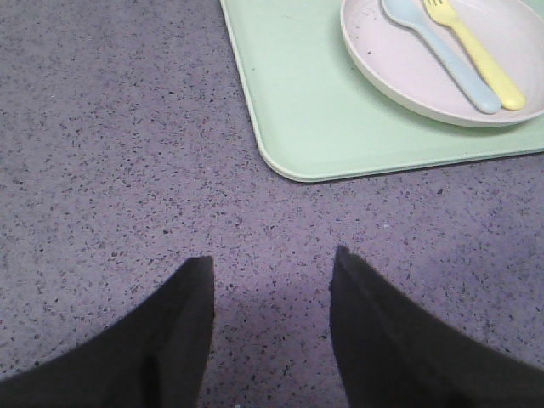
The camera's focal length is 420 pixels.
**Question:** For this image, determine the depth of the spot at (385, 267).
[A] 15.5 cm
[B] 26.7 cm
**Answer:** B

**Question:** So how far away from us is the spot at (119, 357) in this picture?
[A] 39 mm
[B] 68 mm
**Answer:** B

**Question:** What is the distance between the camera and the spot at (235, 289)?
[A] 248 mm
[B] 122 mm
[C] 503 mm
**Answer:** A

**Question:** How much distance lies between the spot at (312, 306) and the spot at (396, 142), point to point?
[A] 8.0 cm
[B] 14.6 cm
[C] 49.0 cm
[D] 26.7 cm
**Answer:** B

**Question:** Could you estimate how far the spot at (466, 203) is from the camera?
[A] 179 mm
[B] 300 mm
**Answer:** B

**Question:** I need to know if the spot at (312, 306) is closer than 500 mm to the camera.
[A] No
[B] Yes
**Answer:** B

